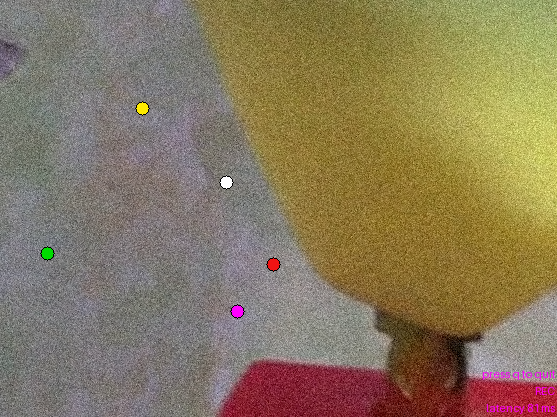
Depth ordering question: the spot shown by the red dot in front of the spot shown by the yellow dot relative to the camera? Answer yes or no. yes
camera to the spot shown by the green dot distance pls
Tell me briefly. The camera is 32.4 cm from the spot shown by the green dot.
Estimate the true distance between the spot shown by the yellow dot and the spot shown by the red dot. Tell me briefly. About 10.3 cm apart.
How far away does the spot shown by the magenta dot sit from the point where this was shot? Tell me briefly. 29.2 cm, roughly.
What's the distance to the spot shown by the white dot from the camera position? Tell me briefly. Around 33.1 cm.
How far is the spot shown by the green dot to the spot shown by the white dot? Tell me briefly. approx 7.2 cm
